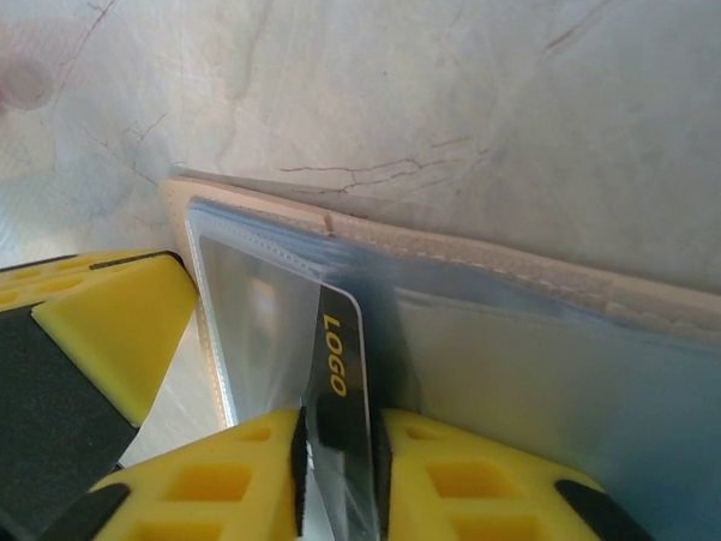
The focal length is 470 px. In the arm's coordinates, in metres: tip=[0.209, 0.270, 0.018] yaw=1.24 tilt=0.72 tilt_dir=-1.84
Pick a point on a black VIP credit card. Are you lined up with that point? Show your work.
Black VIP credit card: at (338, 420)
Going straight down, the gripper lands at: (338, 432)
Gap right in the image ≈ 0.001 m
Gap up in the image ≈ 0.004 m
Image right, in the arm's axes = (cos(yaw), sin(yaw)) = (cos(1.24), sin(1.24)) = (0.325, 0.946)
Image up, in the arm's axes = (-sin(yaw), cos(yaw)) = (-0.946, 0.325)
Move = gap right · image right + gap up · image up = 0.001 · (0.325, 0.946) + 0.004 · (-0.946, 0.325) = (-0.003, 0.002) m
New position = tip + move = (0.209, 0.270) + (-0.003, 0.002) = (0.206, 0.272) m
Distance to move = √((-0.003)² + 0.002²) = 0.004 m
Lined up (within 0.02 m)? 0.004 < 0.02, so yes
